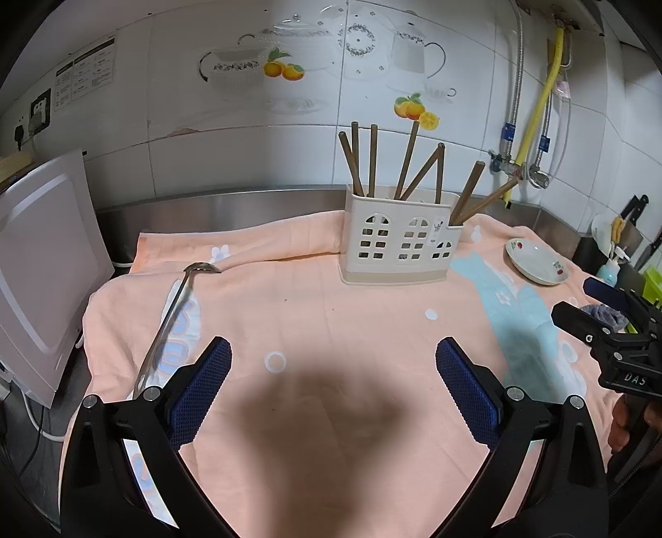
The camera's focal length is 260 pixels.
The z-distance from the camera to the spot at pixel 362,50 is 0.305 metres.
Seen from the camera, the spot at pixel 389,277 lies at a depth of 0.397 metres.
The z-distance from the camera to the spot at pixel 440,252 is 0.387 metres.
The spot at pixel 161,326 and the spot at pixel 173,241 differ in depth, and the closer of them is the spot at pixel 161,326.
